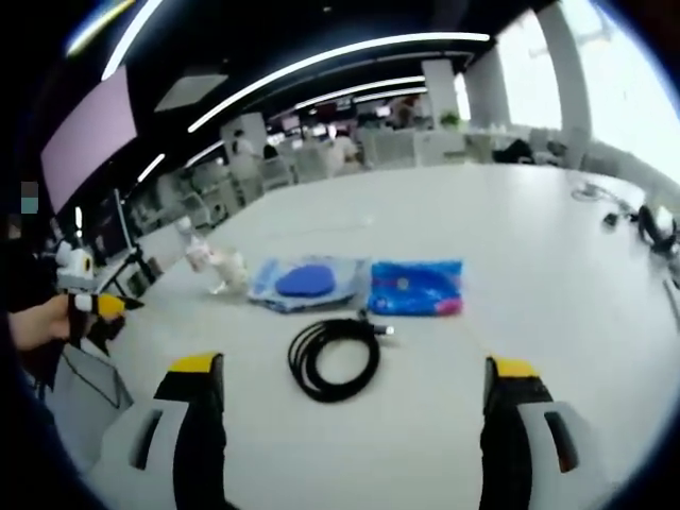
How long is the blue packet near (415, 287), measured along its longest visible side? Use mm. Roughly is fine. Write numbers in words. one hundred twenty-six millimetres
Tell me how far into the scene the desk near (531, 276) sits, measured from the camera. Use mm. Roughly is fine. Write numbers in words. two hundred sixty-five millimetres
